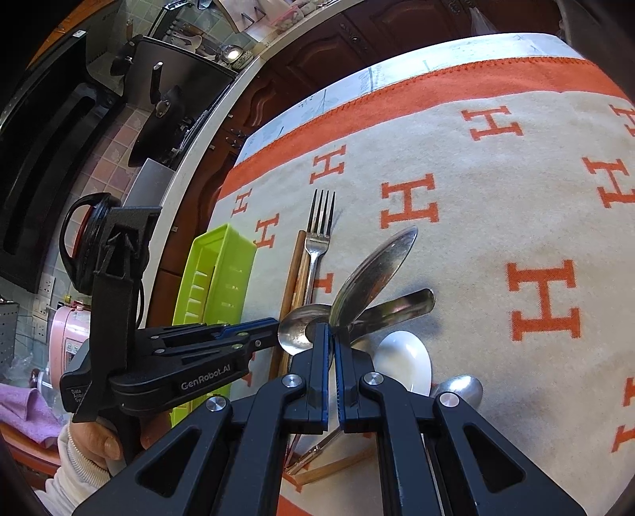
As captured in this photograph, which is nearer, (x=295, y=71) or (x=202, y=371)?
(x=202, y=371)

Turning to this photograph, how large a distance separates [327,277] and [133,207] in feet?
0.494

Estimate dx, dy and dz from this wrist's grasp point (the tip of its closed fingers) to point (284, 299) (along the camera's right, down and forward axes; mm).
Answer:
(-40, -13, 86)

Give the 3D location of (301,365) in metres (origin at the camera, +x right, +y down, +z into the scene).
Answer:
(-0.011, 0.037, 0.092)

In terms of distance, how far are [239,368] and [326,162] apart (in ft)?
0.725

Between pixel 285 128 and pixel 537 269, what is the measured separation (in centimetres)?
42.0

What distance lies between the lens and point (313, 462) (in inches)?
5.83

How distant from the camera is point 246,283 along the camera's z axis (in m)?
0.269

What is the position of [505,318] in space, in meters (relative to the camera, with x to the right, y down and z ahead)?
(0.099, 0.025, 0.109)

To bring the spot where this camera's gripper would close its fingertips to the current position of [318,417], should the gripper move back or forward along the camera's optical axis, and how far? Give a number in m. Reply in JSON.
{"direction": "back", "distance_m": 0.063}

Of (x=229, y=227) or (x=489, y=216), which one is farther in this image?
(x=229, y=227)

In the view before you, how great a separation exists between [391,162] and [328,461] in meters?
0.249

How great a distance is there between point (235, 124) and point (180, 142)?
0.238 metres

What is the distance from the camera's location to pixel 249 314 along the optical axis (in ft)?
0.825

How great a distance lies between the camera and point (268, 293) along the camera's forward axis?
241 mm

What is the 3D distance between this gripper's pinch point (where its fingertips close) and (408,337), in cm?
4.7

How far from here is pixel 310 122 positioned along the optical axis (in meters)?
0.310

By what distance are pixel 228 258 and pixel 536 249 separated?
0.893ft

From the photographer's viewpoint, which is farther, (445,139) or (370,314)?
(445,139)

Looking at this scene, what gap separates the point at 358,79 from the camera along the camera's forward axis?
28.9 cm

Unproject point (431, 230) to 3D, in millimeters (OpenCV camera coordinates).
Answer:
(70, -29, 154)

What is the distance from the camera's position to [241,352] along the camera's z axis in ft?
0.432

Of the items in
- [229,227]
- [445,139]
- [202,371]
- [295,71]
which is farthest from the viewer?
[295,71]

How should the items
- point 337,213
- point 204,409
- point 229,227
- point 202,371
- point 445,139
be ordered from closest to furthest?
point 204,409 → point 202,371 → point 445,139 → point 337,213 → point 229,227

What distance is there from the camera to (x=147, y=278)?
1.268ft

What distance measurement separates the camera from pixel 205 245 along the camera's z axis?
0.322m

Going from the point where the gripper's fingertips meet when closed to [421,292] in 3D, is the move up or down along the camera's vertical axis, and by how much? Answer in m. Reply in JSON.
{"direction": "up", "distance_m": 0.026}
